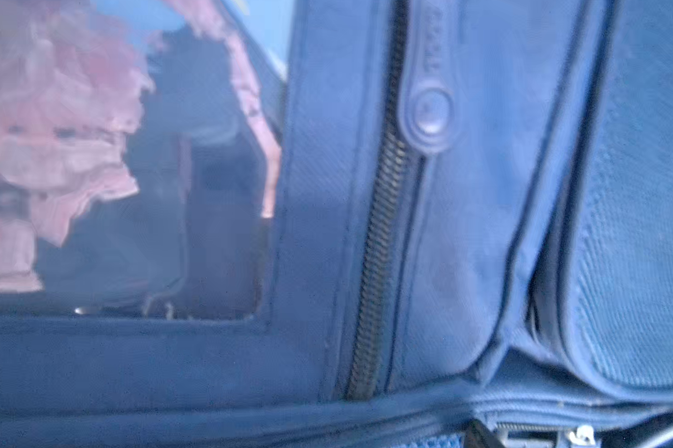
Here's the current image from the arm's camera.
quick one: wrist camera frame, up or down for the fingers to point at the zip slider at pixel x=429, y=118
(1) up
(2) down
(1) up
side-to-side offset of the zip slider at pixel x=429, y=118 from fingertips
Right by 1.8 cm.
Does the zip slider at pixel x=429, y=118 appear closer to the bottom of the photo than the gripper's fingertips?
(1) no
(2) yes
(1) no
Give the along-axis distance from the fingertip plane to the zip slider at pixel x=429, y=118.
1.0 cm.
